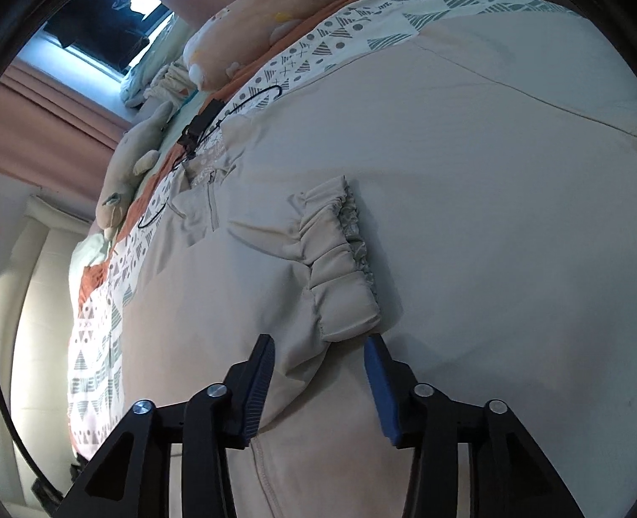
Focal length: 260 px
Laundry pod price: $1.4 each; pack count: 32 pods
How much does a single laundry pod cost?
$1.4 each
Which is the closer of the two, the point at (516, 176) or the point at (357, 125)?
The point at (516, 176)
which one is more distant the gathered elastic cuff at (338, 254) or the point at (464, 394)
The gathered elastic cuff at (338, 254)
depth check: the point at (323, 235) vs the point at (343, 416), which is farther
The point at (323, 235)
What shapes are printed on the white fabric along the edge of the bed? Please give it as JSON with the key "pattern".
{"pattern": "triangles"}
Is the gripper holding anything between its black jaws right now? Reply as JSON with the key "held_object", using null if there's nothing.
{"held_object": null}
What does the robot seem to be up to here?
It seems to be handling or folding a piece of clothing laid out on a bed.
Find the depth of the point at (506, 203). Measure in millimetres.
111 mm
